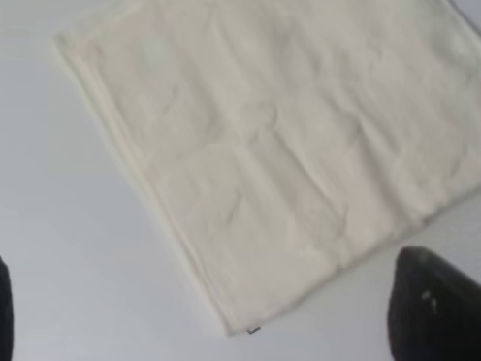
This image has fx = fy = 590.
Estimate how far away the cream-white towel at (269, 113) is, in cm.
41.3
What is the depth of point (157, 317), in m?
0.391
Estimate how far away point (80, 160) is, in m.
0.424
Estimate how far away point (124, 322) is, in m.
0.393
